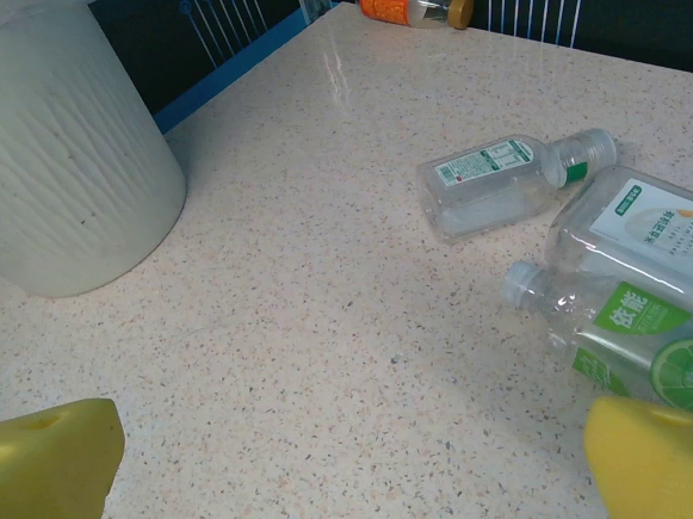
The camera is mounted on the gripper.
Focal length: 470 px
<question>Please estimate how far the lime label located at (587,363) lies ahead of the gripper tips along its pointing axis. Use m. Tell me briefly.</question>
<answer>It's 0.158 m.</answer>
<question>Would you say the green label located at (632,311) is less than 0.3 m from the gripper's fingertips?</question>
<answer>Yes.</answer>
<question>Relative to the gripper, how far over to the left or right is the lime label located at (587,363) (m)? Tell me briefly.</question>
<answer>It comes to 0.148 m right.</answer>
<question>At what distance from the camera does the white label located at (507,154) appear (m)? Tell me briefly.</question>
<answer>Estimated at 0.373 m.</answer>
<question>How far would the fingers have to move in a straight line to touch the white cap located at (524,272) (m)? Tell me briefly.</question>
<answer>0.265 m, roughly.</answer>
<question>Tell me which way, left or right, the TCP should go for the white label located at (507,154). Tell me briefly.</question>
<answer>My answer: right.</answer>
